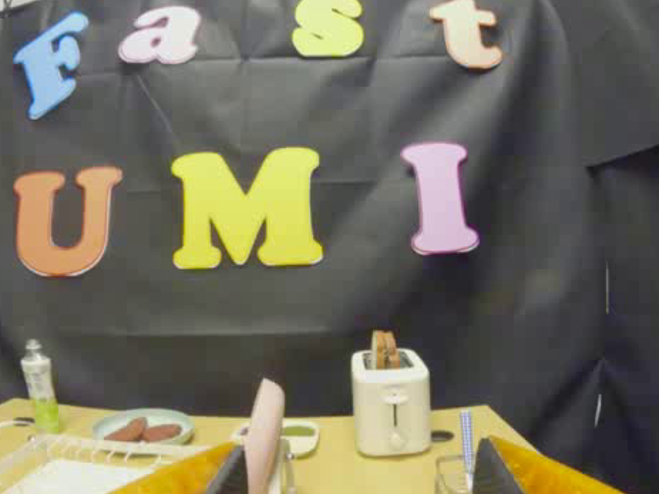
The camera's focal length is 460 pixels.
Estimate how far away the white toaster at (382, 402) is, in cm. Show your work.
Real span: about 11.9 cm
Edges: (354, 405), (429, 399)
Span in pixels = sqrt((429 - 354)^2 + (405 - 399)^2) = 75 px
Depth = focal length * real span / span in pixels = 460 * 11.9 / 75 = 73.0 cm
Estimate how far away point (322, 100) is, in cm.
105.5
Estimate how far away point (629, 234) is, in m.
0.97
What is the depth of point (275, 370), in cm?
101.5
